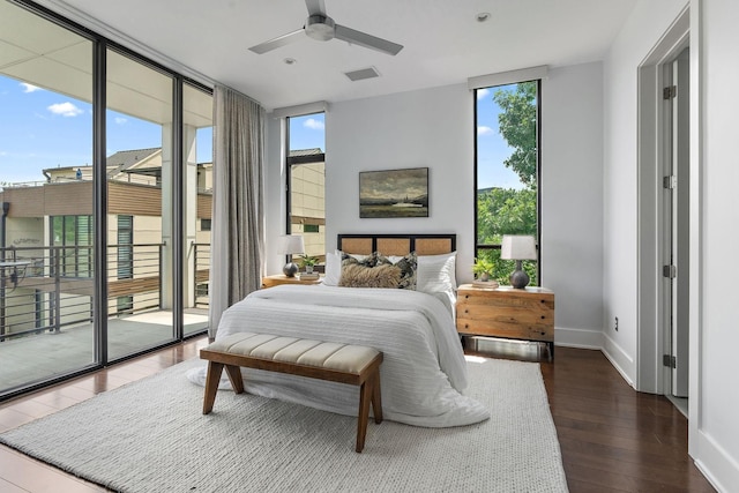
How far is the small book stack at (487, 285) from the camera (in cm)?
378.3
